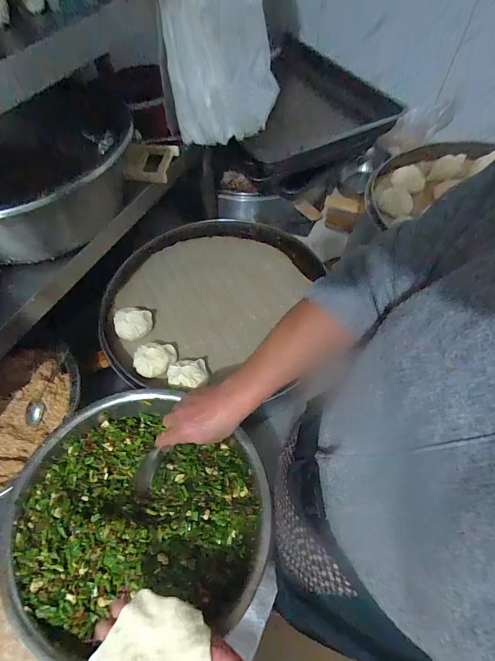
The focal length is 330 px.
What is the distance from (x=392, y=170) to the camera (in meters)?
0.930

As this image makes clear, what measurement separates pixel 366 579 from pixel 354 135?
0.945 meters

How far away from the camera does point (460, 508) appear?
203mm

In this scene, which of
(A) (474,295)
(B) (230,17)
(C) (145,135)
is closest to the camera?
(A) (474,295)

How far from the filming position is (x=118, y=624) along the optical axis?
28.4 cm

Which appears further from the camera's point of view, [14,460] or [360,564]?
[14,460]

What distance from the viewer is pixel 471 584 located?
18.0 centimetres

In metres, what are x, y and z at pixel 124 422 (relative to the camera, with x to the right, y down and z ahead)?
(-0.234, 0.178, 0.569)

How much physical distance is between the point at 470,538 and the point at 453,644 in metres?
0.066

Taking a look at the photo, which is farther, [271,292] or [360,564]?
[271,292]

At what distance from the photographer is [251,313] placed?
0.760m

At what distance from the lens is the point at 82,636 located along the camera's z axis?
0.351 meters

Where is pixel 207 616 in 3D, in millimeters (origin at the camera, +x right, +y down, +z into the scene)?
(-56, 393, 385)

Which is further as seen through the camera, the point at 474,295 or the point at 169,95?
the point at 169,95

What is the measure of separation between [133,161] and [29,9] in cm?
24.4

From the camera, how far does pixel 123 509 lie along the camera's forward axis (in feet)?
1.527

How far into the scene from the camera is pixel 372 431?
294 millimetres

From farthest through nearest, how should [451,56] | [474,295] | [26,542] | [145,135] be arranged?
[451,56] → [145,135] → [26,542] → [474,295]

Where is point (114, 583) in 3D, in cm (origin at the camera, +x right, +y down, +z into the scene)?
(-18.9, 35.8, 39.2)

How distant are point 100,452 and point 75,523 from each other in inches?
4.77

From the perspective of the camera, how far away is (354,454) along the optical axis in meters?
0.298

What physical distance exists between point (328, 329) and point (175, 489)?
1.128 ft

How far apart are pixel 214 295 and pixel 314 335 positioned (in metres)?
0.432
